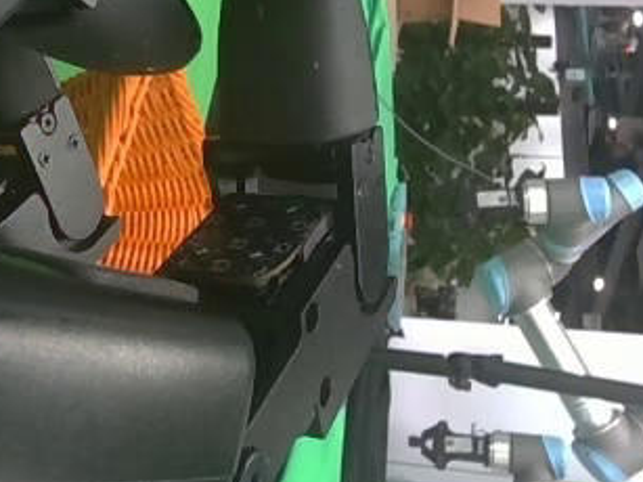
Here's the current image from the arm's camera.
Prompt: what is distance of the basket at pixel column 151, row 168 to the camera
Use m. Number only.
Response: 0.51

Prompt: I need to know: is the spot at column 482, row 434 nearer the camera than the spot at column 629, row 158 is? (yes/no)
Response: Yes

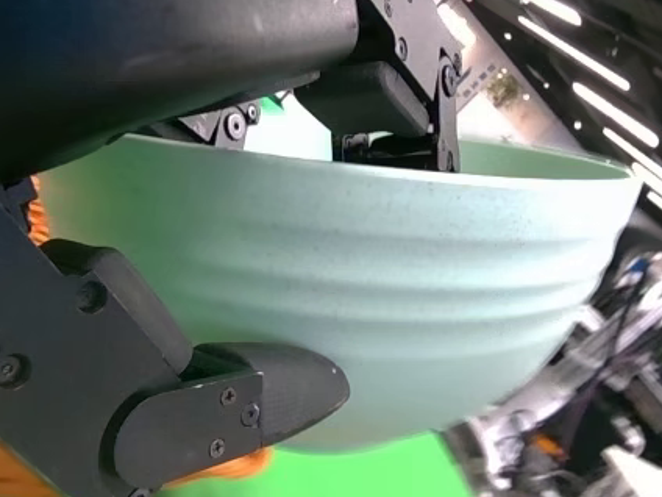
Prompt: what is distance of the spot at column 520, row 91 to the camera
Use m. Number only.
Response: 6.43

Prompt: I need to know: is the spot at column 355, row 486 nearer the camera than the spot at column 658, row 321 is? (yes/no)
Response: Yes

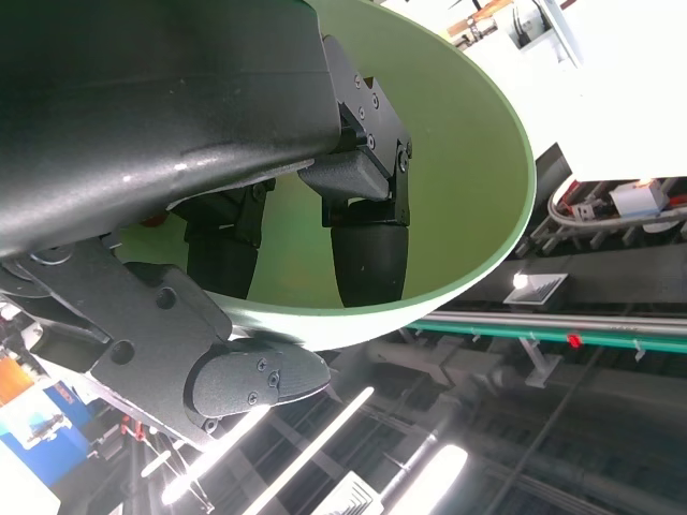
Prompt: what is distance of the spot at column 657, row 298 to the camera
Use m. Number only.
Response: 3.43

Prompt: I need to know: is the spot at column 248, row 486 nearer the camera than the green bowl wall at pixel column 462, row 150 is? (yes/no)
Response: No

